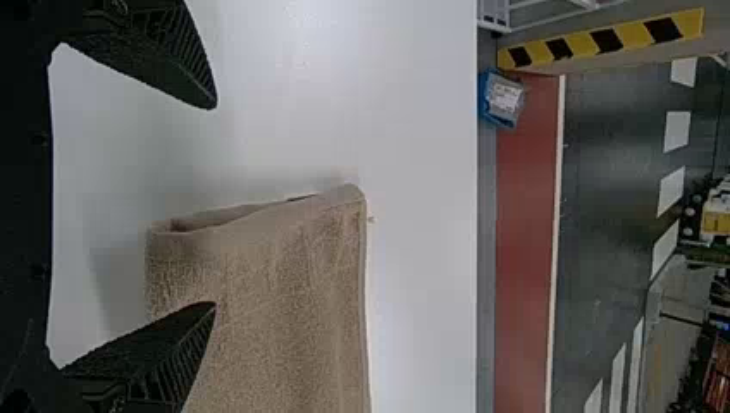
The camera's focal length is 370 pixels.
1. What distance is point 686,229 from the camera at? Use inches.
270
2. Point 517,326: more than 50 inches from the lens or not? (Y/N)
Y.
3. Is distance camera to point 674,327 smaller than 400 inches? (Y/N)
Y.
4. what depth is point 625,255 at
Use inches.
171
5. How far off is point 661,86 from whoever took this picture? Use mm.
4743
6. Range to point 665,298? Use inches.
215
